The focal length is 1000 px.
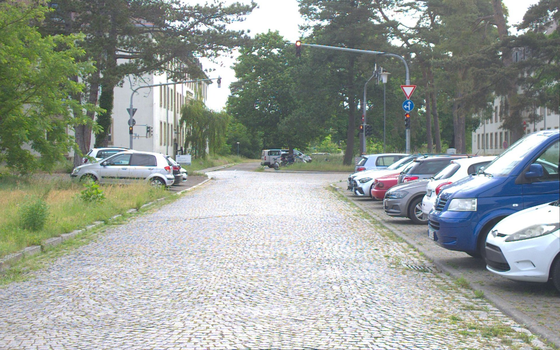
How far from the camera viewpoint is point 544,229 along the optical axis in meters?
11.2

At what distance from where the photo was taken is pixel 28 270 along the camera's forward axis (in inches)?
533

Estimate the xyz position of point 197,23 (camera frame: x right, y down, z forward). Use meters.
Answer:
(-4.88, -8.85, 60.13)

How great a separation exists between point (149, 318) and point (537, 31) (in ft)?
101

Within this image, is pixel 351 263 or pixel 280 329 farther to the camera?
pixel 351 263

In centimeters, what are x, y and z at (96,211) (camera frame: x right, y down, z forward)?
(-404, 88, 2225)

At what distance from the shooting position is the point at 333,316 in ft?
31.7

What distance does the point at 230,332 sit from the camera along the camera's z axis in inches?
336

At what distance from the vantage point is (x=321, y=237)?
18.0 metres

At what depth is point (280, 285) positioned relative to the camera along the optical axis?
1175cm

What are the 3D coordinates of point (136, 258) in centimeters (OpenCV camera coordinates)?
(-207, 126, 1461)

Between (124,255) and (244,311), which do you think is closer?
(244,311)

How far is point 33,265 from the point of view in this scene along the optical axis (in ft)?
46.2

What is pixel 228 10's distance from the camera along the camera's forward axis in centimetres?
5733

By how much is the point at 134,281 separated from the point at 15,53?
23.4 meters

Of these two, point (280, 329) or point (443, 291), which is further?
point (443, 291)

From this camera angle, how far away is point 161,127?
7664cm

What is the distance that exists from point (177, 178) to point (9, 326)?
27705 mm

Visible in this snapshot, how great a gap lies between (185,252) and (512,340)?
24.1 ft

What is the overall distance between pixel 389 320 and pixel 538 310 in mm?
1899

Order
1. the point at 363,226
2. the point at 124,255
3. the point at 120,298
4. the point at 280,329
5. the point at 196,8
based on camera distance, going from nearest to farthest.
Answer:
the point at 280,329 < the point at 120,298 < the point at 124,255 < the point at 363,226 < the point at 196,8

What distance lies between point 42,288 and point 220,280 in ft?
6.80

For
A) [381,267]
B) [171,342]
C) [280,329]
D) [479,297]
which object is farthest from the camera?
[381,267]
